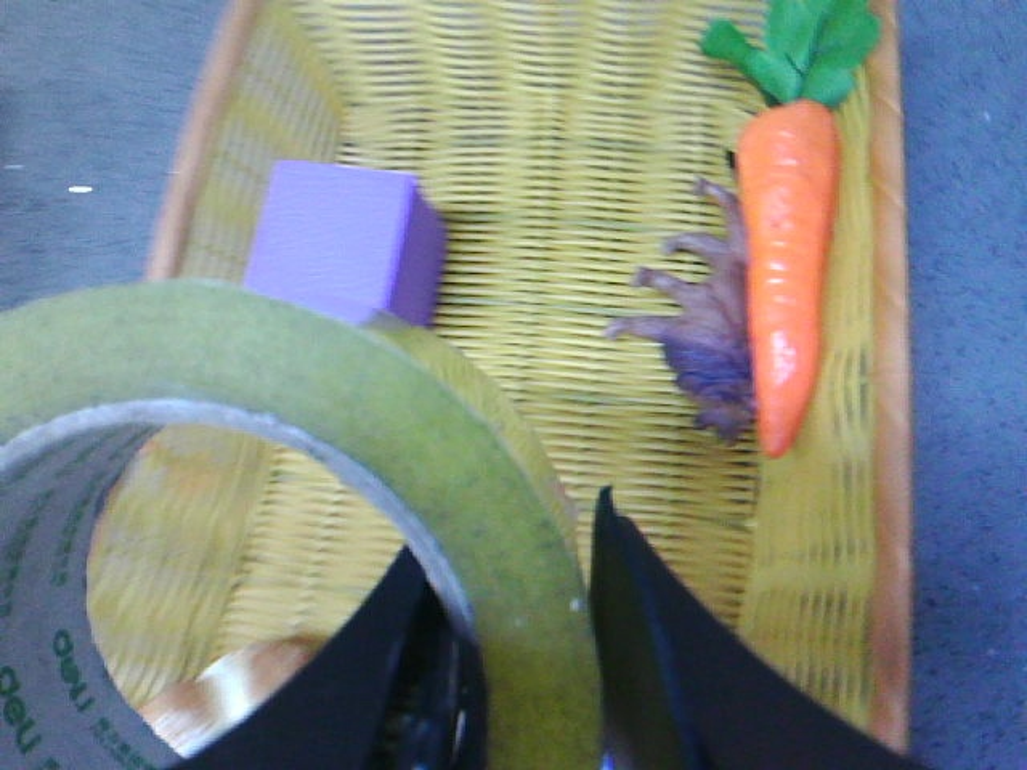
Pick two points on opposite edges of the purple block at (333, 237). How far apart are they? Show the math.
True size ≈ 8.5 cm
Edge pixels: (259, 222), (443, 260)
Size in pixels = √((443 - 259)² + (260 - 222)²) = 188 px
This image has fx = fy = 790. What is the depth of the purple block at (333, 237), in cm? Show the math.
Distance = focal length × true size / size in pixels = 790 × 8.5 / 188 = 35.7 cm
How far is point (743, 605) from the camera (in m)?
0.320
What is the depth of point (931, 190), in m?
0.388
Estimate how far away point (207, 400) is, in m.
0.084
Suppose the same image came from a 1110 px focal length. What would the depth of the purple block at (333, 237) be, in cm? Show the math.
Distance = focal length × true size / size in pixels = 1110 × 8.5 / 188 = 50.2 cm
